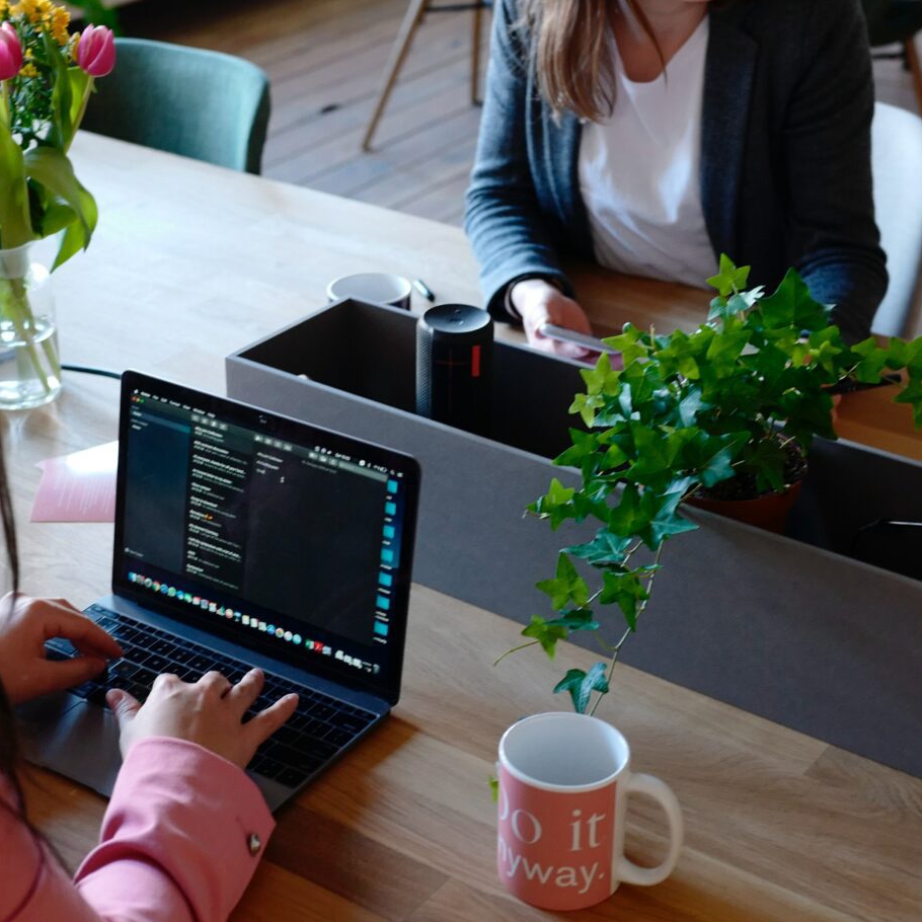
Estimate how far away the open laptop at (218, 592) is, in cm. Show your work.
Opposite edges: (232, 401), (105, 796)
Real span: about 30.5 cm
Span in the image = sqrt((232 - 105)^2 + (796 - 401)^2) = 415 px
Focal length: about 1830 px
Depth = focal length * real span / span in the image = 1830 * 30.5 / 415 = 134.5 cm
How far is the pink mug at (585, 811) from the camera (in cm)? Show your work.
Opposite edges: (575, 712), (575, 910)
Real span: about 12.6 cm
Span in the image = 910 - 712 = 198 px
Depth = focal length * real span / span in the image = 1830 * 12.6 / 198 = 116.5 cm
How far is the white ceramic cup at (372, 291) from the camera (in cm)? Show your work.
Opposite edges: (330, 282), (430, 296)
Real span: about 9.9 cm
Span in the image = sqrt((430 - 330)^2 + (296 - 282)^2) = 101 px
Depth = focal length * real span / span in the image = 1830 * 9.9 / 101 = 179.4 cm
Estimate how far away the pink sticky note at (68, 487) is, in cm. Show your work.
Opposite edges: (38, 483), (116, 483)
Real span: about 7.0 cm
Span in the image = 116 - 38 = 78 px
Depth = focal length * real span / span in the image = 1830 * 7.0 / 78 = 164.2 cm
